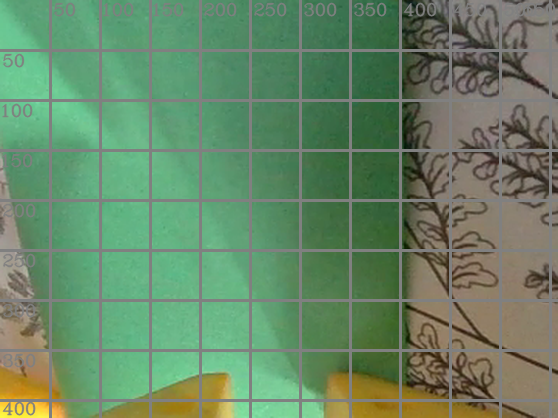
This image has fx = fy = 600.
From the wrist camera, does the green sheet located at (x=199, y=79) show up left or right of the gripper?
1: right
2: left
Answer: 2: left
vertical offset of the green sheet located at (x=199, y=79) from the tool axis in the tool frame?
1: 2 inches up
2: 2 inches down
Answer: 1: 2 inches up
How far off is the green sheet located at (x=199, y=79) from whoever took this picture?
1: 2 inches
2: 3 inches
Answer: 2: 3 inches
